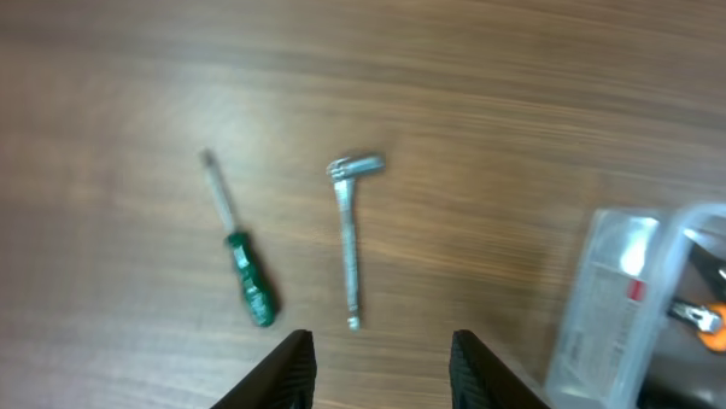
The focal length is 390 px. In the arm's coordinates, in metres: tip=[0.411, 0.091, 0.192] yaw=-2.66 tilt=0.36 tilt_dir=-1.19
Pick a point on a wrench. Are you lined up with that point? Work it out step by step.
Wrench: pixel (350, 244)
Spot straight below the gripper: (375, 228)
Error right in the picture ≈ -0.019 m
Error up in the picture ≈ -0.012 m
Picture right, in the arm's axes = (cos(yaw), sin(yaw)) = (cos(-2.66), sin(-2.66)) = (-0.886, -0.463)
Picture up, in the arm's axes = (-sin(yaw), cos(yaw)) = (0.463, -0.886)
Move = error right · picture right + error up · picture up = -0.019 · (-0.886, -0.463) + (-0.012) · (0.463, -0.886) = (0.011, 0.019) m
Goal = tip + move = (0.411, 0.091) + (0.011, 0.019) = (0.422, 0.110) m
Distance to move = √(0.011² + 0.019²) = 0.022 m
Lined up (within 0.02 m)? 0.022 ≥ 0.02, so no
